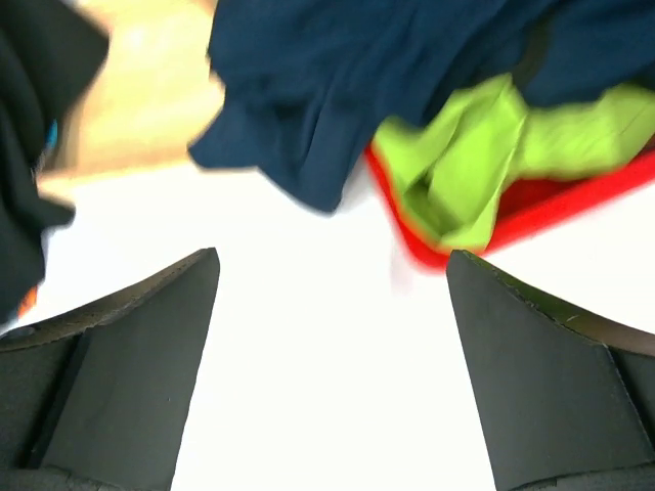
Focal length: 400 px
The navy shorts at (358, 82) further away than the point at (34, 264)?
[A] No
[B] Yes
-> A
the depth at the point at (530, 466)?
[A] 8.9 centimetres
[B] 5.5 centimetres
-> A
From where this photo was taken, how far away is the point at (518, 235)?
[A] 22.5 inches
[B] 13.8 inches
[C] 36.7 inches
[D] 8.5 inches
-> D
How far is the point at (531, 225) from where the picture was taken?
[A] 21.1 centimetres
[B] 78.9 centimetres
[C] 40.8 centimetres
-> A
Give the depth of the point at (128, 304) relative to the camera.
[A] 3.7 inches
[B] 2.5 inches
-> A
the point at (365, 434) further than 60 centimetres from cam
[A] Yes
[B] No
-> B
